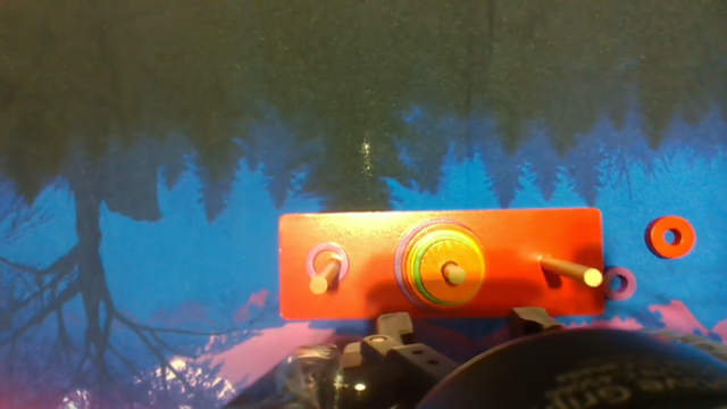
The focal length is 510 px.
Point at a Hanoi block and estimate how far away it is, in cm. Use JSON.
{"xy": [669, 238], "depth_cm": 29.6}
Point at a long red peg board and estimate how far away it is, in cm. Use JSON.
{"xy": [511, 244], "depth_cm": 28.7}
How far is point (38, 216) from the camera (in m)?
0.298
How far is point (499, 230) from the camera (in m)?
0.288
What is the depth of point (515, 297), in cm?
28.6
